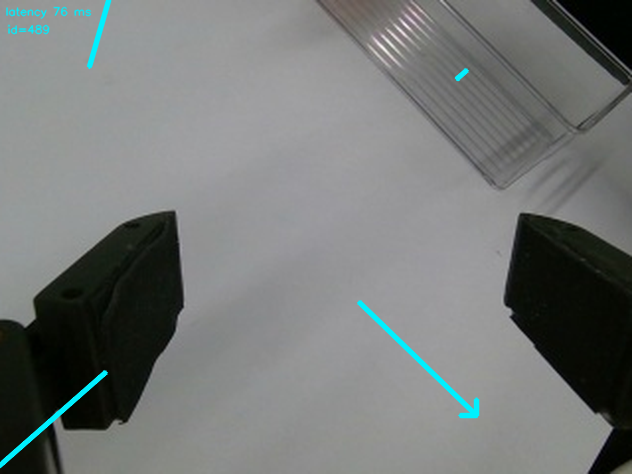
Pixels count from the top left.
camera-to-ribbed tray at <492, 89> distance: 14.3 inches.
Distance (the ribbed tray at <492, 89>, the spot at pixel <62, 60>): 12.7 inches.
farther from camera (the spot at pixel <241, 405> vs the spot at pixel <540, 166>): The spot at pixel <540, 166>.
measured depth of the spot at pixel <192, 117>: 10.6 inches.
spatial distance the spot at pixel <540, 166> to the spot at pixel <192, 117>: 10.5 inches.
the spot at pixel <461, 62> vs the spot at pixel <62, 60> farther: The spot at pixel <461, 62>.
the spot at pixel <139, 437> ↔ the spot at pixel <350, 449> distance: 3.9 inches.
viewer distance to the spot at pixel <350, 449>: 8.4 inches.
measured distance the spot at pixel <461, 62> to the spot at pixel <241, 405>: 12.8 inches.
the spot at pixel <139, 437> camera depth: 7.5 inches.
